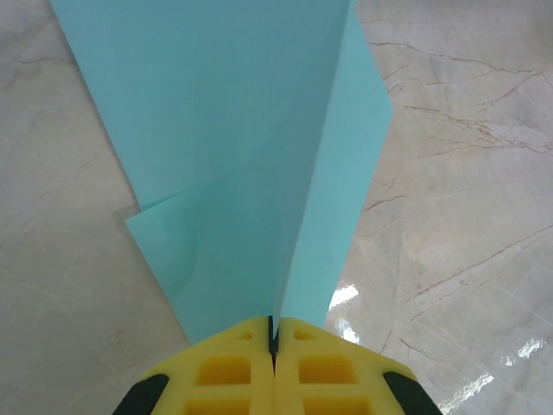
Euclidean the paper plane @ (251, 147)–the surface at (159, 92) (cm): 3
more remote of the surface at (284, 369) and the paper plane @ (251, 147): paper plane @ (251, 147)
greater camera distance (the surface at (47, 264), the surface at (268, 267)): surface at (268, 267)
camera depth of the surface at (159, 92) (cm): 10
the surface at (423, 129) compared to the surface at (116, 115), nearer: surface at (116, 115)
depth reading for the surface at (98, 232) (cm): 9
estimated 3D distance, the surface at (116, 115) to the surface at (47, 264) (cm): 4
